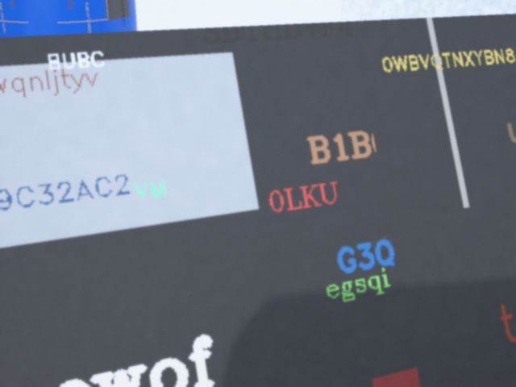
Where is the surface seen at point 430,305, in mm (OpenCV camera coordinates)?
(29, 19, 103)

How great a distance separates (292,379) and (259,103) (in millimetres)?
43

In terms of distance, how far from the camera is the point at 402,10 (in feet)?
14.843

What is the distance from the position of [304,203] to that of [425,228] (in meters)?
0.023

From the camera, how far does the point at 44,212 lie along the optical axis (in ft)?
0.281

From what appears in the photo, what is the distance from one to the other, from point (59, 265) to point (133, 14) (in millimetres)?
264

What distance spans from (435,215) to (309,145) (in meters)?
0.026

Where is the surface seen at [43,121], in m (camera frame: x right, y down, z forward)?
(-0.031, -0.010, 0.087)

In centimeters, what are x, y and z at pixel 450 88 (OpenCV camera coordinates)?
(3.5, -1.9, 11.0)

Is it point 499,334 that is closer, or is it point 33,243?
point 33,243

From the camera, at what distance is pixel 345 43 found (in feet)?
0.342

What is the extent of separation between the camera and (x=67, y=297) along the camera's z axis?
8.5cm

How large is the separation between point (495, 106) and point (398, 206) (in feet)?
0.093

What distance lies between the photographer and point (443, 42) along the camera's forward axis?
111 millimetres

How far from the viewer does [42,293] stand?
0.084 m

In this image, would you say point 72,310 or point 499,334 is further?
point 499,334

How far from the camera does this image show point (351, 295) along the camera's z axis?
0.098 meters

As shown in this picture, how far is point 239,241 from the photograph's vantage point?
9.4cm

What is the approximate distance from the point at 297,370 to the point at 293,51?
0.051 m

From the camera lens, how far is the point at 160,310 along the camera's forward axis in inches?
3.49

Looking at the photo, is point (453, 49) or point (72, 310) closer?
point (72, 310)
